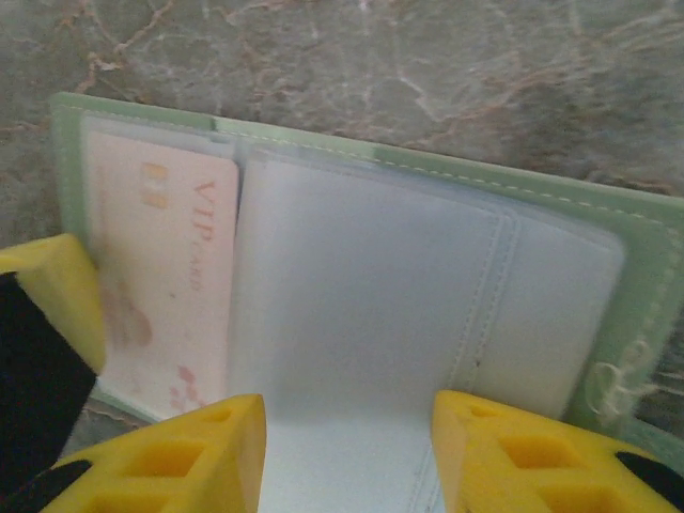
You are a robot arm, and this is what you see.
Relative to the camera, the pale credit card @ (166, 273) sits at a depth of twelve centimetres.
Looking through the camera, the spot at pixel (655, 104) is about seven centimetres away.
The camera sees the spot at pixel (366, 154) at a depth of nine centimetres.
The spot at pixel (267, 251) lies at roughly ten centimetres from the camera.
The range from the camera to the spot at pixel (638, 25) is seven centimetres.
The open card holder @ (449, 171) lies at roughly eight centimetres from the camera.
